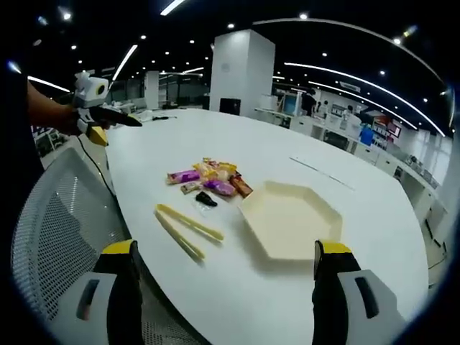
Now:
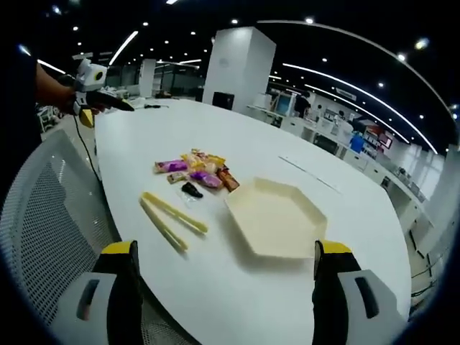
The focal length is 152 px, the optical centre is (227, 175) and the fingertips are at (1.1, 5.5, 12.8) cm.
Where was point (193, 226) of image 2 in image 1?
[209, 234]
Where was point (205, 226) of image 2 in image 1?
[220, 233]
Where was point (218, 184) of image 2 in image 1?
[232, 191]
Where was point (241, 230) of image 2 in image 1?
[255, 235]
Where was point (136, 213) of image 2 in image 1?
[152, 225]
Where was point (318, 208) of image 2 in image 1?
[331, 206]
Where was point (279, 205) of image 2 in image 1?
[292, 207]
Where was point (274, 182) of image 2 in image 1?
[286, 185]
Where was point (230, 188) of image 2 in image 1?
[244, 194]
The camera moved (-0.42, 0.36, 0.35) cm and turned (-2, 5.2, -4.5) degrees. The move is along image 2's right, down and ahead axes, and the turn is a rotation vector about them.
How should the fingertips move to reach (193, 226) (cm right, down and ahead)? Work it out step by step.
Same point in image 1: (209, 234)
Lens distortion: small
With the camera's turn undone = (209, 234) rotated by (2, -5.2, 4.5) degrees = (191, 227)
Disparity in x = 191 − 193 = -2 px, too small to triangulate
Depth by eye ≈ 23.6 cm
Right of the camera ≈ -5.5 cm
Down from the camera ≈ 8.3 cm
From the fingertips = (right, down, depth) − fingertips = (-5.5, 8.3, 23.6) − (1.1, 5.5, 12.8) = (-6.6, 2.8, 10.8) cm
If I closed now, would that point be between the fingertips? no
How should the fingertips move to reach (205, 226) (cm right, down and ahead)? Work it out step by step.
Same point in image 1: (220, 233)
Lens distortion: small
With the camera's turn undone = (220, 233) rotated by (2, -5.2, 4.5) degrees = (202, 226)
Disparity in x = 202 − 205 = -3 px, too small to triangulate
Depth by eye ≈ 23.1 cm
Right of the camera ≈ -3.5 cm
Down from the camera ≈ 8.0 cm
From the fingertips = (right, down, depth) − fingertips = (-3.5, 8.0, 23.1) − (1.1, 5.5, 12.8) = (-4.6, 2.5, 10.3) cm
If I closed now, would that point be between the fingertips? no
